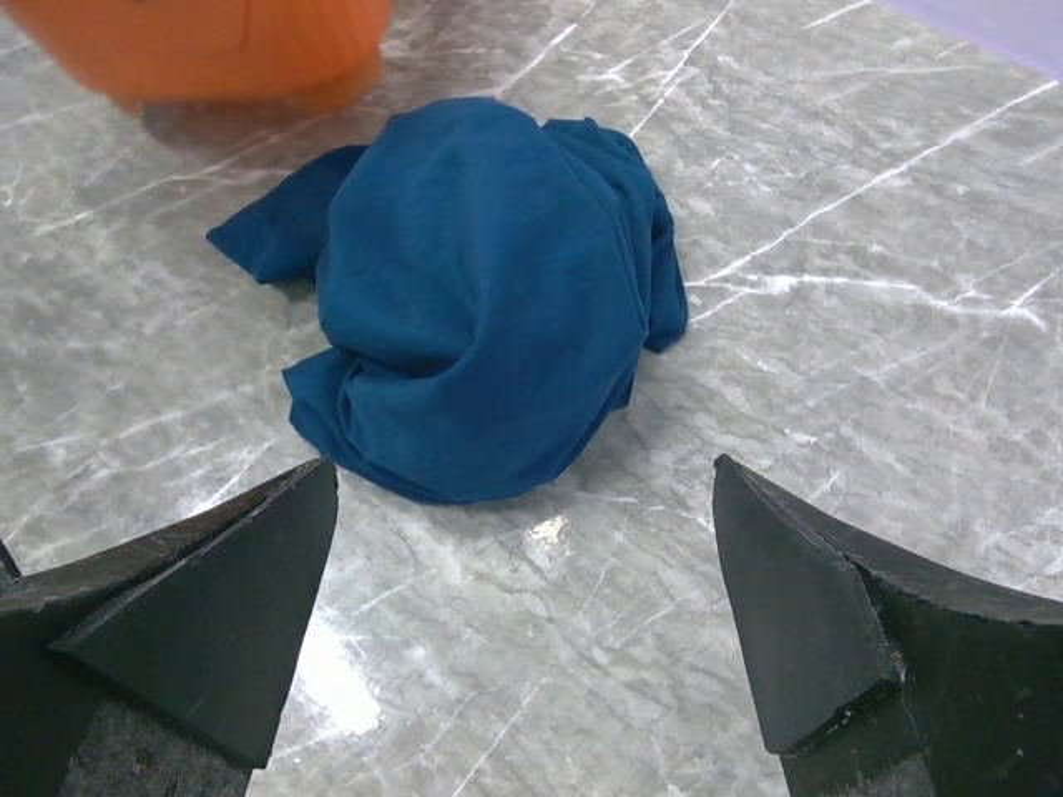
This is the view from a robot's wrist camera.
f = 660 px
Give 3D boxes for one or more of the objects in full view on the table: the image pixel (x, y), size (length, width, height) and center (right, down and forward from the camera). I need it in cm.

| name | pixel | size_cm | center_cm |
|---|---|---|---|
| blue cloth | [492, 283] | [28.3, 24.3, 12.4] | [-4.7, -9.3, 36.5] |

